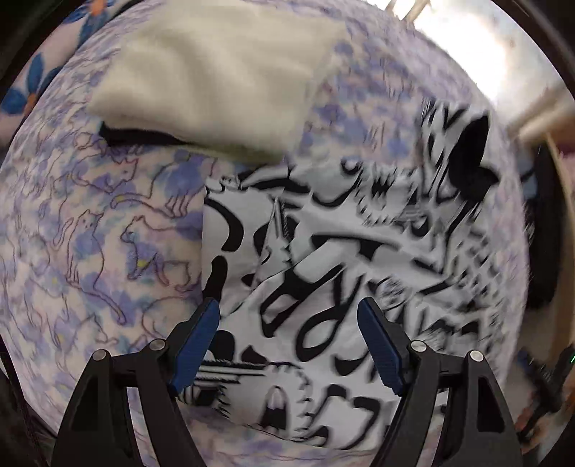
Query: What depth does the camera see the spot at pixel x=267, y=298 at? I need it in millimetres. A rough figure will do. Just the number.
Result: 207
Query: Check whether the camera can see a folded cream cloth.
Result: yes
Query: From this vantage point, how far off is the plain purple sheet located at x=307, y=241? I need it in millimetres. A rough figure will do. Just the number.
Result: not in view
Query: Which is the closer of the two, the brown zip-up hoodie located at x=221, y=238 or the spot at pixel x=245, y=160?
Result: brown zip-up hoodie not found
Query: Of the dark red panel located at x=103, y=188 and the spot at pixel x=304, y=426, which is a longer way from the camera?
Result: dark red panel not found
